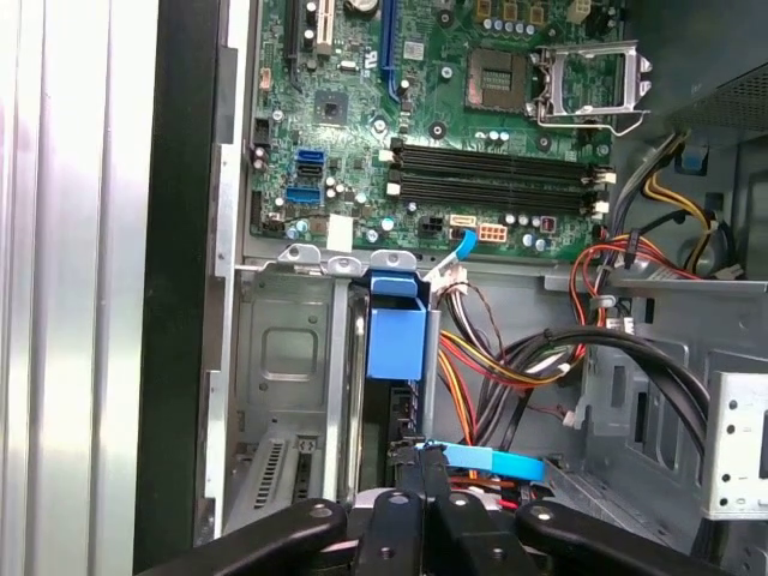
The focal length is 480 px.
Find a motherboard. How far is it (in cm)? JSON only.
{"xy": [396, 125], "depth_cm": 31.5}
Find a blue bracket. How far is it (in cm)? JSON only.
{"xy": [399, 323], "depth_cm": 17.8}
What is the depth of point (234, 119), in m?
0.159
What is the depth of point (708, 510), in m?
0.191
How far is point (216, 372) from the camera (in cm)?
16.1
